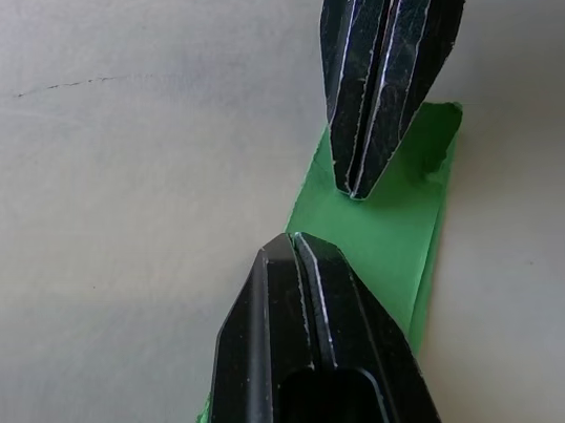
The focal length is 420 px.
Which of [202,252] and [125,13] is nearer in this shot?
[202,252]

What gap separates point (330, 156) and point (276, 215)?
0.024m

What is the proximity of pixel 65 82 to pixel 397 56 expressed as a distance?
0.102m

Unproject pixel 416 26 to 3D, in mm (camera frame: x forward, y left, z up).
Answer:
(95, -30, 42)

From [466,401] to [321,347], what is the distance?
0.151 ft

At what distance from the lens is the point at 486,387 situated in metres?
0.088

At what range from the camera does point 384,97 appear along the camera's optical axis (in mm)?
100

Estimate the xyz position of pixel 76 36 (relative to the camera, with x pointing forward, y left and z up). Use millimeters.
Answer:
(140, 72, 61)

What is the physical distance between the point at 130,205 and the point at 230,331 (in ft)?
0.186

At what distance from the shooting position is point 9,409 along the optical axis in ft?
0.268

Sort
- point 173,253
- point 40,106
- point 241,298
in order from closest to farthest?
point 241,298, point 173,253, point 40,106

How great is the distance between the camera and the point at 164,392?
0.275ft

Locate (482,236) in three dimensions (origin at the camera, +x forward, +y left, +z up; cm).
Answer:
(10.5, -5.0, -0.6)

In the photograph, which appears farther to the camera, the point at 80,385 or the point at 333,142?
the point at 333,142

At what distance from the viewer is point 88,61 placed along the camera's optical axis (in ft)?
0.440

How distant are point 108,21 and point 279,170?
0.292 ft

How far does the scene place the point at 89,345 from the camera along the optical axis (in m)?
0.089

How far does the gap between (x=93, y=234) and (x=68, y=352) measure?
0.097ft

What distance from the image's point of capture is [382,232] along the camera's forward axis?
0.106 meters

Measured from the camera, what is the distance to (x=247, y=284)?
0.254 ft

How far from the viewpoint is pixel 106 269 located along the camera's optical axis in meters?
0.098

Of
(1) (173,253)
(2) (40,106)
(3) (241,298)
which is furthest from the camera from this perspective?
(2) (40,106)

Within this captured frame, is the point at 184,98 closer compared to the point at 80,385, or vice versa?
the point at 80,385
